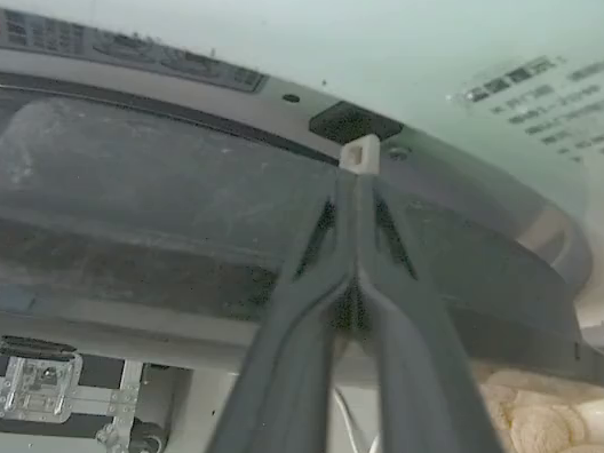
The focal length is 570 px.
### Guess how far the spot at pixel (15, 444) is from the lens.
a) 89.4 inches
b) 19.7 inches
c) 42.0 inches
d) 9.2 inches
c

### Measure the spot at pixel (105, 419) to the spot at pixel (589, 5), straight line.
a) 25.1 inches
b) 95.1 inches
c) 48.9 inches
c

### What's the distance from my viewpoint to the spot at pixel (165, 17)?
a) 2.1 inches
b) 4.0 inches
b

### Please report the distance between the lens and the spot at pixel (541, 10).
a) 1.9 inches
b) 3.4 inches
c) 1.1 inches
b

### Give me the range from the camera to the spot at pixel (172, 426).
a) 88.8 inches
b) 54.5 inches
b

### Determine whether the spot at pixel (589, 5) is positioned farther from the camera than the spot at pixel (422, 127).
a) No
b) Yes
a

